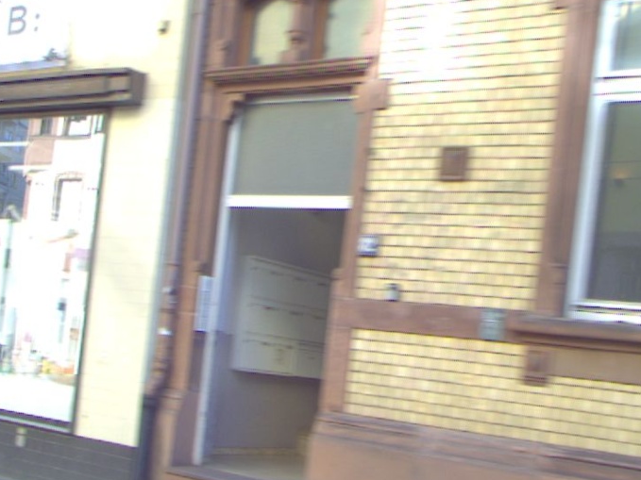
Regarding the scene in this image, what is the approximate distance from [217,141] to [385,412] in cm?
267

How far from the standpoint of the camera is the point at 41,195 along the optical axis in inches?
568

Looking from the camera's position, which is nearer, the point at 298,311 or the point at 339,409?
the point at 339,409

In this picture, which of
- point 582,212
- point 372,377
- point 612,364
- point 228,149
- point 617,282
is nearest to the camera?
point 612,364

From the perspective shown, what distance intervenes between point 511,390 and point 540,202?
3.94 feet

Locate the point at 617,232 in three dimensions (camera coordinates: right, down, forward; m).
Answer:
(3.17, -0.06, 10.04)

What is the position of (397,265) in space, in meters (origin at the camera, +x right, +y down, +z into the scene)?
(0.55, 0.18, 6.65)

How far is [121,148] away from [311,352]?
110 inches

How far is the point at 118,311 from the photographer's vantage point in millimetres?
7792

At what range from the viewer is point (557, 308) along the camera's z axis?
5.96 m

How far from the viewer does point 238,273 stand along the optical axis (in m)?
8.80

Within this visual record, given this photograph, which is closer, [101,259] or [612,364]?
[612,364]

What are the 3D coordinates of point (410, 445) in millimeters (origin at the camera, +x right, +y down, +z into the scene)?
(617, 1361, 6301)

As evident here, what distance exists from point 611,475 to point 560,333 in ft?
2.97

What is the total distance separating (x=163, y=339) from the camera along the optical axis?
24.7ft

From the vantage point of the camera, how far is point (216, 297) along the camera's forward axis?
25.4 ft

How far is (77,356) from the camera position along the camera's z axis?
8.06m

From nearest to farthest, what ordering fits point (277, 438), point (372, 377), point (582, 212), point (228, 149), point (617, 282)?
point (582, 212), point (372, 377), point (228, 149), point (277, 438), point (617, 282)

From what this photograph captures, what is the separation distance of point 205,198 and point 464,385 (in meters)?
2.75

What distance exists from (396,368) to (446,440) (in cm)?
64

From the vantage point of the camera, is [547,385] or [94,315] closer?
[547,385]

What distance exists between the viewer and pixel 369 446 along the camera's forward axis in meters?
6.44

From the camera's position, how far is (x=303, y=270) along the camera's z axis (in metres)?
9.53
